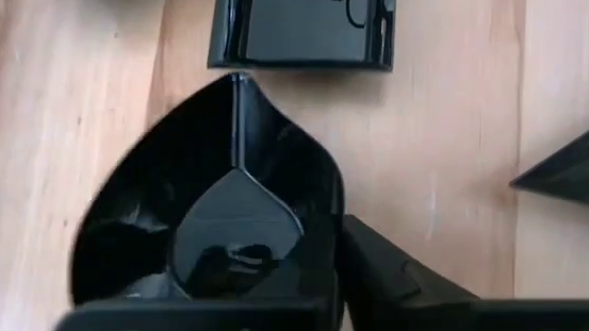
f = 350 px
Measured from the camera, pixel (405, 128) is 12.1 centimetres away.
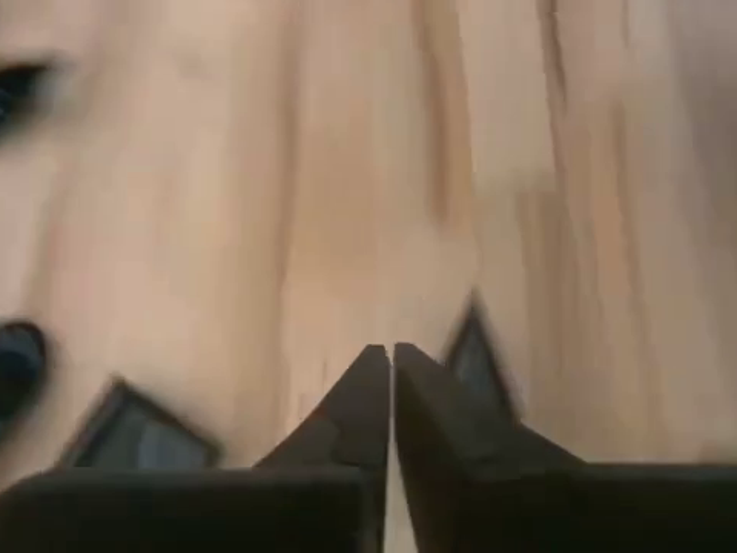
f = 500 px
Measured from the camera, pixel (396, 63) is 28.9 centimetres away.
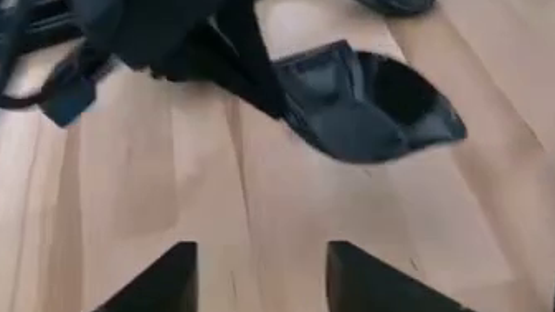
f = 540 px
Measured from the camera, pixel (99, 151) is 41.0 centimetres away.
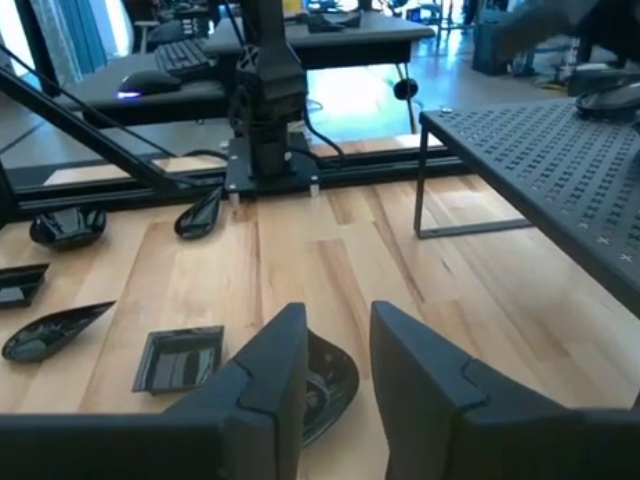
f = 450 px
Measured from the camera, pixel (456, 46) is 496.1 centimetres away.
